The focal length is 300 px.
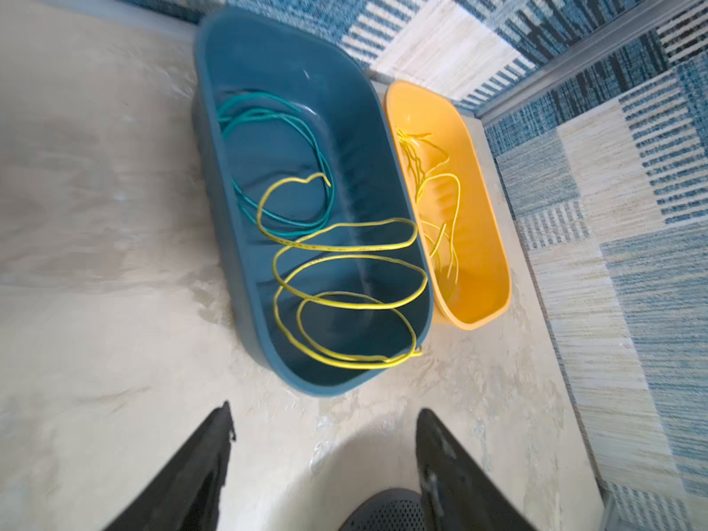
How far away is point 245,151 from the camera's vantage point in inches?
9.54

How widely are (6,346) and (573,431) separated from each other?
74.8 centimetres

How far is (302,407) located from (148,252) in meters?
0.154

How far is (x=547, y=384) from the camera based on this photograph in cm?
54.6

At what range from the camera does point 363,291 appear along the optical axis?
11.52 inches

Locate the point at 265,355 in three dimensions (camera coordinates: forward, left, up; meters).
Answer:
(0.154, 0.047, -0.044)

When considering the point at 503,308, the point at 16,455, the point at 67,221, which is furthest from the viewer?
the point at 503,308

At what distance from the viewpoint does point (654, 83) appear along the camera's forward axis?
50.1 cm

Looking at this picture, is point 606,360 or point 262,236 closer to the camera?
point 262,236

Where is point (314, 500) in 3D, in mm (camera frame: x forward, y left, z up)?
(225, 31, -164)

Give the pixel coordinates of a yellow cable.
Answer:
(348, 366)

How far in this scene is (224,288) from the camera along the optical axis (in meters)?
0.210

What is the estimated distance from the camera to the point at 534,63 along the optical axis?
549mm

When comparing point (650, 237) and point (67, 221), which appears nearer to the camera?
point (67, 221)

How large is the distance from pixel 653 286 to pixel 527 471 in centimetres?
35.7

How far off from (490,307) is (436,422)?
0.298 metres

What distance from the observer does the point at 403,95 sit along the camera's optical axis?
0.324 m

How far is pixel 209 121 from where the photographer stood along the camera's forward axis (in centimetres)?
15.9
